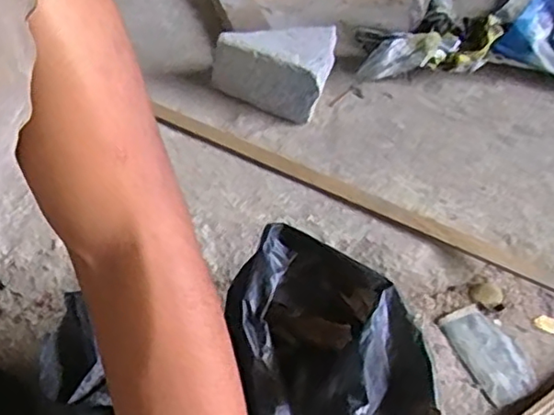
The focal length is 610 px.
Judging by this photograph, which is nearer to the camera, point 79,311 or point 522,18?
point 79,311

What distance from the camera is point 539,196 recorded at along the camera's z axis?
26.64 inches

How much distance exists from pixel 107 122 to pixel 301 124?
45.9 centimetres

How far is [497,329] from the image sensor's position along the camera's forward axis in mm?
589

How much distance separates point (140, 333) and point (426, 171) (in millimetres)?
454

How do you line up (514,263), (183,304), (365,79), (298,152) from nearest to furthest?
(183,304)
(514,263)
(298,152)
(365,79)

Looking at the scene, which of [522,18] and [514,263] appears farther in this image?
[522,18]

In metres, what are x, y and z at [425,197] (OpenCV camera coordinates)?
(0.149, -0.010, 0.652)

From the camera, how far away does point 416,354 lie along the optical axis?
417 millimetres

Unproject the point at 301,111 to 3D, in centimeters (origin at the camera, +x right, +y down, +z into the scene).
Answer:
(2.5, -10.8, 68.7)

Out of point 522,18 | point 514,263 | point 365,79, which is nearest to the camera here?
point 514,263

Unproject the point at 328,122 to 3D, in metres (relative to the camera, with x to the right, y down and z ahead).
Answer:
(0.056, -0.099, 0.716)

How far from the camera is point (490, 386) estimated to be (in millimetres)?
555

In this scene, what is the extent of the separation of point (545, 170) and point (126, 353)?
0.56m

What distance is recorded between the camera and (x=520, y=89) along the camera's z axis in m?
0.80

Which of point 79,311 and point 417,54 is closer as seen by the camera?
point 79,311

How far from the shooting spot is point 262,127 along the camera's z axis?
697mm

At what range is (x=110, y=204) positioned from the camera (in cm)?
26.9

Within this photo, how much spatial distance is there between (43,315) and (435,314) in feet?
1.19

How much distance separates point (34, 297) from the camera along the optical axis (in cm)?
53.5

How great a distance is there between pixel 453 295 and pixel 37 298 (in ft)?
1.28

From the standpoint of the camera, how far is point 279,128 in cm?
70.0

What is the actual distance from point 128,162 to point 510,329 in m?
0.45
